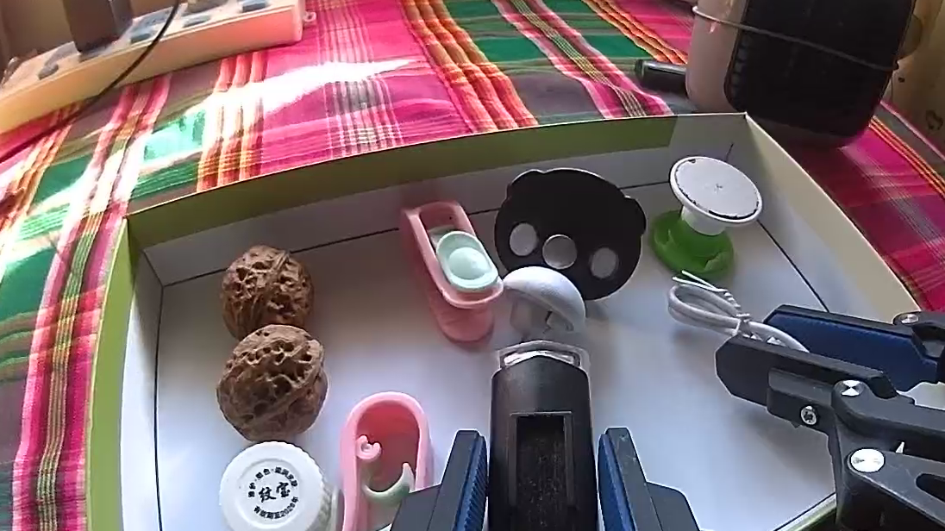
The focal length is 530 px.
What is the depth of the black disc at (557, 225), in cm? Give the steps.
Actual size ≈ 4.6 cm
Opposite edges: (501, 205), (639, 256)
Size in pixels = √((639 − 501)² + (256 − 205)²) = 147 px
Depth = focal length × actual size ÷ size in pixels = 530 × 4.6 ÷ 147 = 16.6 cm
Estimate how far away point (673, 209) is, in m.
0.196
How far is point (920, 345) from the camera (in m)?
0.119
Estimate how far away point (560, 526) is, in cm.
10.4
